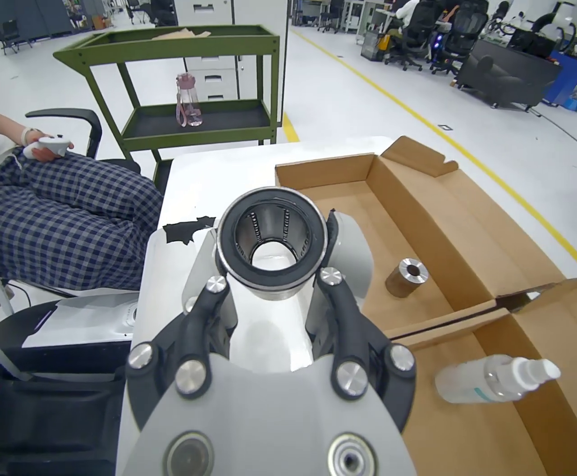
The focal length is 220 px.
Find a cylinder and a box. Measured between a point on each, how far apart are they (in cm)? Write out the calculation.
Cylinder: at (411, 273), depth ≈ 29.7 cm
Box: at (413, 205), depth ≈ 35.8 cm
Gap across the image ≈ 11.0 cm
Depth gap = 35.8 − 29.7 = 6.1 cm
Distance = √(gap across the image² + depth gap²) = √(11.0² + 6.1²) = 12.6 cm
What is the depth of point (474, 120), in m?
2.189
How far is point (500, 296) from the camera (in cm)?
24.5
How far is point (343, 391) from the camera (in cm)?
5.4
